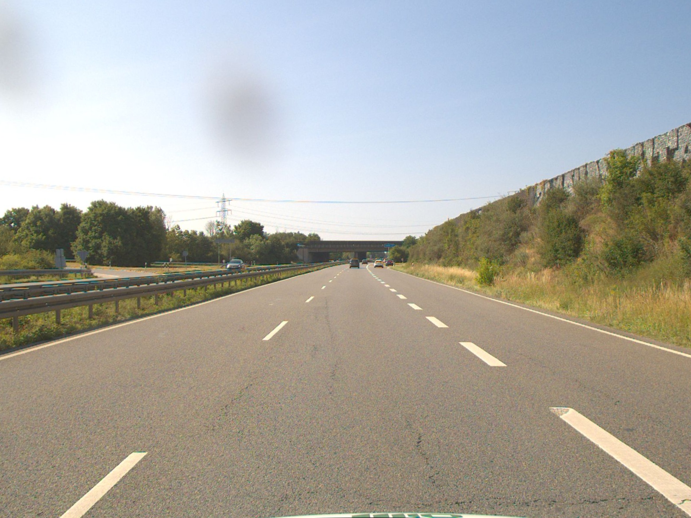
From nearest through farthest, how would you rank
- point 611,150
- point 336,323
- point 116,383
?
point 116,383 < point 336,323 < point 611,150

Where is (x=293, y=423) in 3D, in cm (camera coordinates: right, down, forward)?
(-48, 147, 659)

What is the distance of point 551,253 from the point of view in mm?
35650

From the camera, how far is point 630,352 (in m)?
11.8

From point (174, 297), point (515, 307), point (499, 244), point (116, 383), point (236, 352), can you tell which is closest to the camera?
point (116, 383)

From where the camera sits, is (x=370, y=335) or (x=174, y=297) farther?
(x=174, y=297)

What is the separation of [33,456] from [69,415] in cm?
152

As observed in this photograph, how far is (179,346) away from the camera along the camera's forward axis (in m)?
12.7

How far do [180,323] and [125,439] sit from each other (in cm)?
1141

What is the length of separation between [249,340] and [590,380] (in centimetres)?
671

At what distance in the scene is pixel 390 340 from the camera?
1352cm

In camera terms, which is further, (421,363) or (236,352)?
(236,352)

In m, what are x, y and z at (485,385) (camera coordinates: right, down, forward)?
(1.75, 1.51, 8.68)

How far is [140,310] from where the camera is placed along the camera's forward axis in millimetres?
22431

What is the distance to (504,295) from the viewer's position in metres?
28.9

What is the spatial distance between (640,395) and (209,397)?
4925 millimetres

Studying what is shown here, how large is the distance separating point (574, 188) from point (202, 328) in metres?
29.3

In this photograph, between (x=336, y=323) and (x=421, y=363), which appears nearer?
(x=421, y=363)

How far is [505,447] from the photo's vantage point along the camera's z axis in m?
5.69

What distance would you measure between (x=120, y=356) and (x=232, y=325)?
214 inches

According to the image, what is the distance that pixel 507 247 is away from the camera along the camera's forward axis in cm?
4913

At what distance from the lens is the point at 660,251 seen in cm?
2409

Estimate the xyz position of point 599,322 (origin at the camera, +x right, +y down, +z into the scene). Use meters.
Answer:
(6.43, 1.53, 17.45)
